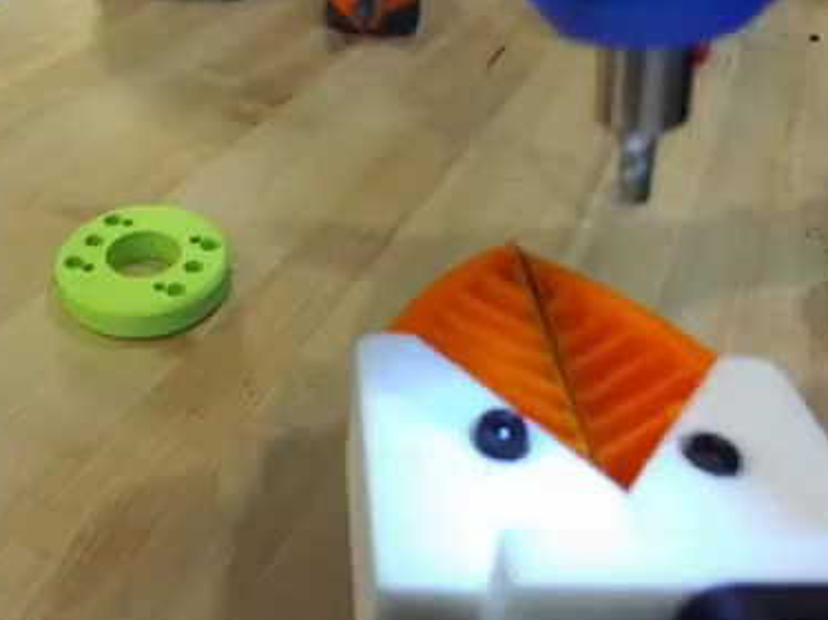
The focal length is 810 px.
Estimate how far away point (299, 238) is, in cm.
46.7
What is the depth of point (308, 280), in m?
0.439
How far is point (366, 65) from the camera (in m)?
0.651
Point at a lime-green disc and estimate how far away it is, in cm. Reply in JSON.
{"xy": [142, 260], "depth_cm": 43.7}
